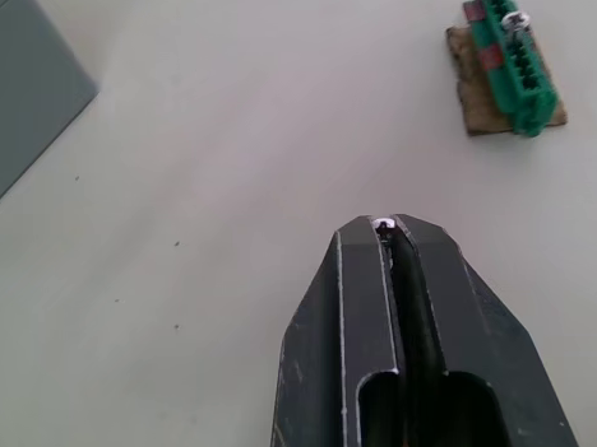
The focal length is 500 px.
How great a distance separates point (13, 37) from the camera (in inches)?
5.11

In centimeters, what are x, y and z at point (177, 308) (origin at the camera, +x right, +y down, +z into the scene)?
(-2.9, 2.1, 12.3)

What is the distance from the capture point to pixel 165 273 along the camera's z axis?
5.06 inches

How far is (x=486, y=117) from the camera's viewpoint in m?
0.134

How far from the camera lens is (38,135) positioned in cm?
15.1

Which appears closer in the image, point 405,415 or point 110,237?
point 405,415

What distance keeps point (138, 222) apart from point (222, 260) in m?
0.028

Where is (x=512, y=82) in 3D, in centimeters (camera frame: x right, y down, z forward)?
(5.5, -3.7, 12.7)

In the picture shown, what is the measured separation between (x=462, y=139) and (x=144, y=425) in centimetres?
10.6

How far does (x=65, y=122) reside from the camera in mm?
156

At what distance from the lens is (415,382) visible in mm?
65

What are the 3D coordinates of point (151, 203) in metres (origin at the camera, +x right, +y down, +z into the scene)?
(-0.041, -0.006, 0.139)

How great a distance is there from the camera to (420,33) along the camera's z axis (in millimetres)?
155

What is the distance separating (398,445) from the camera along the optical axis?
6.3 cm

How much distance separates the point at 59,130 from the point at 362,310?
5.04 inches

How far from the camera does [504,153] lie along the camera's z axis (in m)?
0.132

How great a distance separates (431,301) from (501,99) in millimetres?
85

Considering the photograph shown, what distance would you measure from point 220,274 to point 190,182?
3.0 cm

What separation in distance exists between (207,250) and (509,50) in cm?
9.5

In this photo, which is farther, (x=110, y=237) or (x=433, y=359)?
(x=110, y=237)
